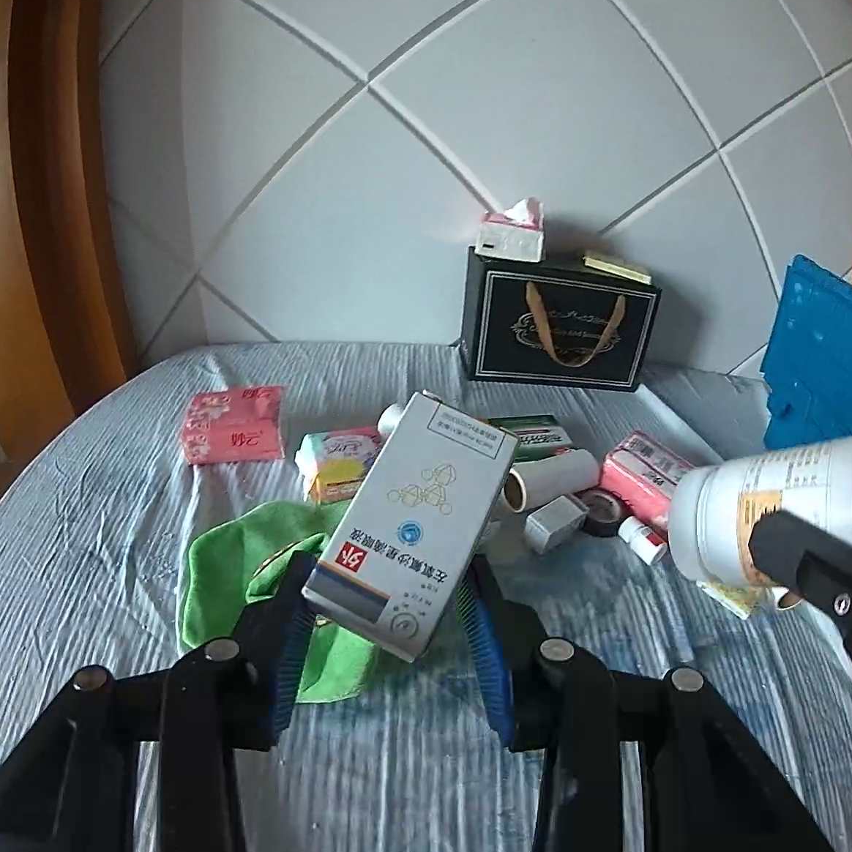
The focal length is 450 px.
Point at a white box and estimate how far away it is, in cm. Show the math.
Position in the image: (416, 520)
Endpoints: (357, 491), (473, 556)
Span in pixels = sqrt((473 - 357)**2 + (556 - 491)**2) = 133 px
Actual span ~ 3.0 cm
Depth = focal length * actual span / span in pixels = 450 * 3.0 / 133 = 10.2 cm
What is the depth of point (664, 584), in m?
0.354
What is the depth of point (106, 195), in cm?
53.7
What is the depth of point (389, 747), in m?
0.258
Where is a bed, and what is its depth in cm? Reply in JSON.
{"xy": [94, 542], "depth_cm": 38.8}
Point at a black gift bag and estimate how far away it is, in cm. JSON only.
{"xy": [562, 329], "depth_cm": 57.5}
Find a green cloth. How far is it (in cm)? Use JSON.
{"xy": [225, 563], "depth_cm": 36.3}
